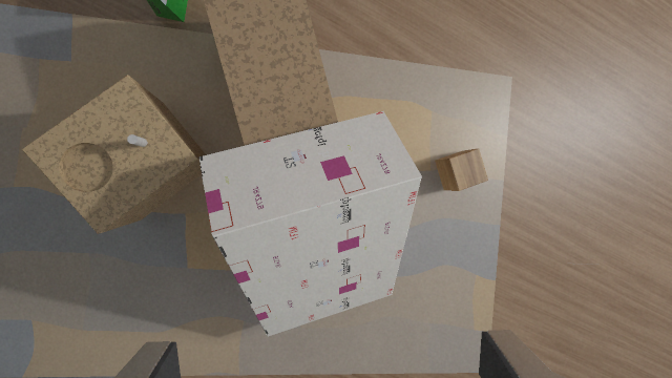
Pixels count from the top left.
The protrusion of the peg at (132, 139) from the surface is 17 mm.
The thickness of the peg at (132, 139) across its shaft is 5 mm.
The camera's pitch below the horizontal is 79 degrees.
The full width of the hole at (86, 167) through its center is 26 mm.
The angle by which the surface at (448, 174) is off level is 89 degrees.
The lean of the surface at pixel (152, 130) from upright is 90 degrees.
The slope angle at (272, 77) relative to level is 0 degrees.
